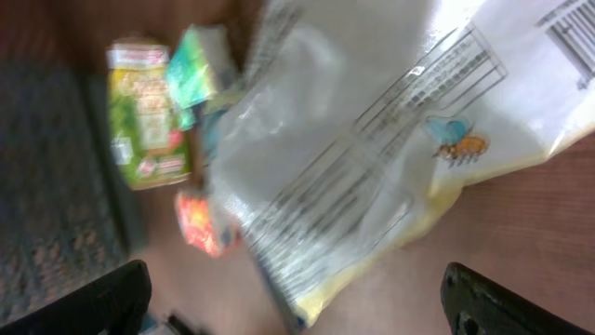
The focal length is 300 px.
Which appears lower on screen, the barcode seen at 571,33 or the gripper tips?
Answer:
the gripper tips
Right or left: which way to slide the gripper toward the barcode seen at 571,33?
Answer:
right
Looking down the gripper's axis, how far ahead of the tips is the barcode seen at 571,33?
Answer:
0.032 m
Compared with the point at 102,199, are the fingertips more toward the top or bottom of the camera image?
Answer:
bottom
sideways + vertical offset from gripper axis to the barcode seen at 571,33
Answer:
right by 0.087 m and up by 0.070 m
